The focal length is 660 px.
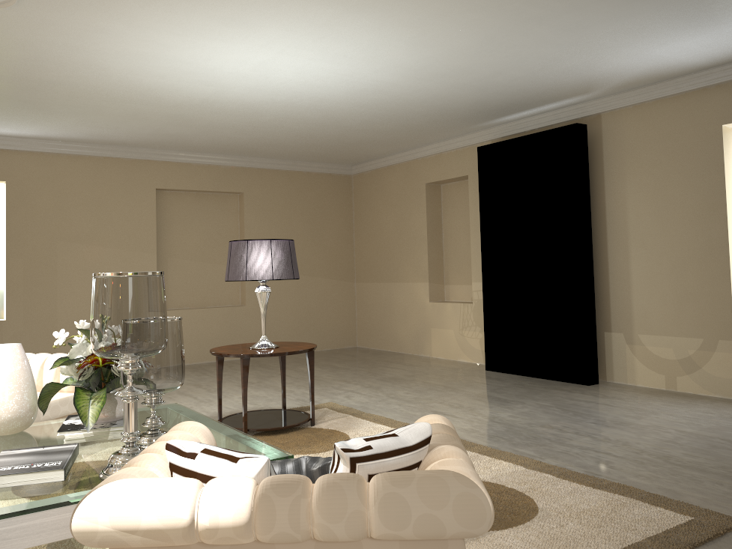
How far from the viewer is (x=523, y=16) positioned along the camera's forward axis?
3.62m

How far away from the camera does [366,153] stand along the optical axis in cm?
774

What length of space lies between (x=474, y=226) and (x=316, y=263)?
2.35m

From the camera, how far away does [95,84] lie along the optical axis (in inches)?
185

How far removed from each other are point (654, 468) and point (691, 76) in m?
3.04

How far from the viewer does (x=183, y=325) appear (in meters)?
7.38

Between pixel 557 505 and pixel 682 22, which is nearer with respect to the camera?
pixel 557 505

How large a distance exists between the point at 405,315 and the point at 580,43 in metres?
4.27

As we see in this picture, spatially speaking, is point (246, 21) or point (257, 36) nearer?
point (246, 21)

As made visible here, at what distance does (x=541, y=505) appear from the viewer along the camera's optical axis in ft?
8.94

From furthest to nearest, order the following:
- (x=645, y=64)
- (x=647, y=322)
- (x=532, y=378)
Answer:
(x=532, y=378), (x=647, y=322), (x=645, y=64)

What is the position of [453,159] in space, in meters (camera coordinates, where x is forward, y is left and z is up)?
(7.02, -0.94, 1.23)

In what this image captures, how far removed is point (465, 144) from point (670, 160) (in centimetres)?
226

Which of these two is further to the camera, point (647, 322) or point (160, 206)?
point (160, 206)

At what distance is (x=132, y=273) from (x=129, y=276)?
0.01 m

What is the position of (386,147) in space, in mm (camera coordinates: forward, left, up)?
(7445, -237, 1434)

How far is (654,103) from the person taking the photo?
509 centimetres

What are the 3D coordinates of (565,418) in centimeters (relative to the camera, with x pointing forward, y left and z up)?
(428, -127, -92)

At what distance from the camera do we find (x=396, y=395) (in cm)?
525

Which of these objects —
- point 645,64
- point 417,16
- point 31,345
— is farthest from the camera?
point 31,345

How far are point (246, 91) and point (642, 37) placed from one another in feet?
9.14

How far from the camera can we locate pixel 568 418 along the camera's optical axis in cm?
428

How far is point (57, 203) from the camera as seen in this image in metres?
6.66
